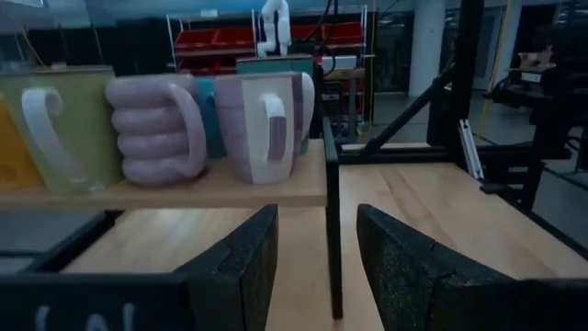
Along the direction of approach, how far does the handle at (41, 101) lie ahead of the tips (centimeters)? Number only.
14.8
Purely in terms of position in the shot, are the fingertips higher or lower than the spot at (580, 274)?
higher
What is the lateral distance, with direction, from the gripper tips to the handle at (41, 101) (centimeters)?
left by 21.9
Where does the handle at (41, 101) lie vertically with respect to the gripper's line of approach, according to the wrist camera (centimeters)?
up by 2.5
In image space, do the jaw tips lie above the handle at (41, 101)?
no
